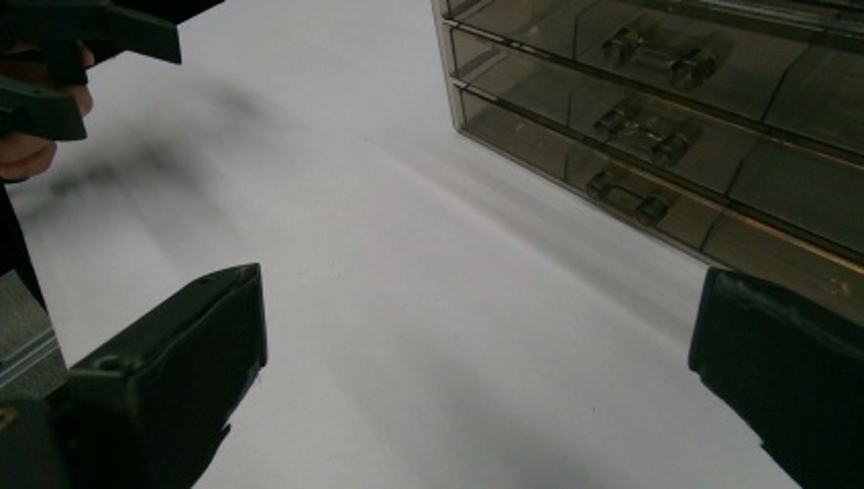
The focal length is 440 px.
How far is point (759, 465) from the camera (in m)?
0.145
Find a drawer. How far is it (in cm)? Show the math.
Location: (710, 62)
Endpoints: (578, 35), (779, 81)
Span in pixels = √((779 - 578)² + (81 - 35)²) = 206 px
Physical span ≈ 6.8 cm
Distance = focal length × physical span / span in pixels = 440 × 6.8 / 206 = 14.5 cm
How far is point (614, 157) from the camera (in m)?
0.194
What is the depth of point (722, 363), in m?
0.080
